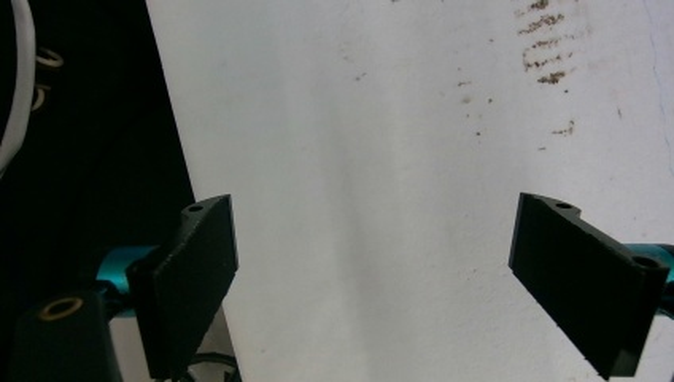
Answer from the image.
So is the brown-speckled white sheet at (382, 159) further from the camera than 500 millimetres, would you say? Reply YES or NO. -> NO.
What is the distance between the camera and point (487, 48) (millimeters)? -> 214 millimetres.
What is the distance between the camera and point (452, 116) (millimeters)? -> 218 millimetres.
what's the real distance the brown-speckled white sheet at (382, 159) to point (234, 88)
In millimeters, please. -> 105 millimetres.
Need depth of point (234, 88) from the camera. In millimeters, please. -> 222 millimetres.
